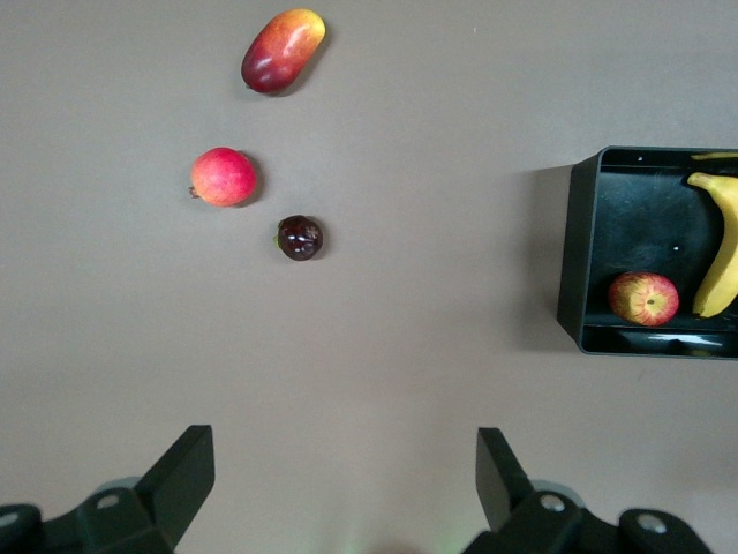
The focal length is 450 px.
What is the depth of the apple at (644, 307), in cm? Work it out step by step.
Physical size ≈ 6.7 cm
Endpoints: (644, 272), (644, 326)
Size in the image = 326 − 272 = 54 px
Distance from the camera = focal length × physical size ÷ size in the image = 450 × 6.7 ÷ 54 = 55.8 cm
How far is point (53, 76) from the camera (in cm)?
61.0
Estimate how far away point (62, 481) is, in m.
0.715
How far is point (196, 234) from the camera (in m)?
0.636
